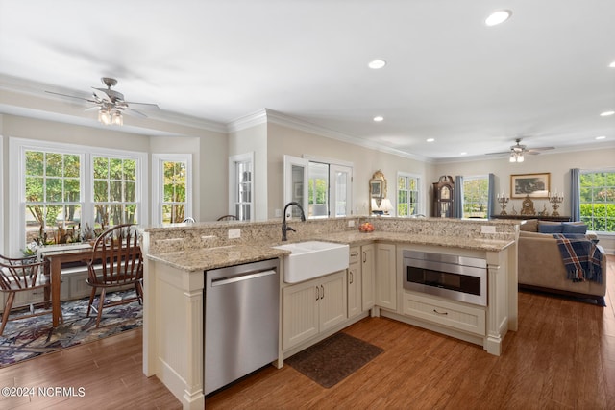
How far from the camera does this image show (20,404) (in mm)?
1885

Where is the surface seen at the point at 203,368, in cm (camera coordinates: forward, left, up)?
(185, 66, -104)

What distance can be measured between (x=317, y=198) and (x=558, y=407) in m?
4.14

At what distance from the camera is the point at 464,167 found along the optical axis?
30.1ft

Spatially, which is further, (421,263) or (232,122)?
(232,122)

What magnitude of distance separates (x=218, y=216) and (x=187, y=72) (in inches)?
105

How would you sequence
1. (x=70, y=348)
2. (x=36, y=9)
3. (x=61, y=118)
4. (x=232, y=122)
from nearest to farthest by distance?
(x=36, y=9) < (x=70, y=348) < (x=61, y=118) < (x=232, y=122)

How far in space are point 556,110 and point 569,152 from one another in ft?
13.5

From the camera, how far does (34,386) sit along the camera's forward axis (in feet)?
6.79

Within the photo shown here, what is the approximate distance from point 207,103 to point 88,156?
78.9 inches

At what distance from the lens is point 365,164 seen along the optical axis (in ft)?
21.7

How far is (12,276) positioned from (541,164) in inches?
420

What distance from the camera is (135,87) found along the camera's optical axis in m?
3.54

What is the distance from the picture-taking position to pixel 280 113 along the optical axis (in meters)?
4.58

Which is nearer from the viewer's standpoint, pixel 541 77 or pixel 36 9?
pixel 36 9

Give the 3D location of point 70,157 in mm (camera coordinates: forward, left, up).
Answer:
(4242, 3457, 687)

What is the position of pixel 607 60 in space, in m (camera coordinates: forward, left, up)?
(2.87, -2.96, 1.42)

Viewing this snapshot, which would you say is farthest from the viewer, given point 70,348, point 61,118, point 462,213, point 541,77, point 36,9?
point 462,213

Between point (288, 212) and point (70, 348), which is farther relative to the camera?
point (288, 212)

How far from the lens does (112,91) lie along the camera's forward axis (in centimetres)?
307

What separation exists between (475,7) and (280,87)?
85.0 inches

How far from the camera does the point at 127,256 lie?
10.5 feet

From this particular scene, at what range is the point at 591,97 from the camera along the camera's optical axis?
3883mm
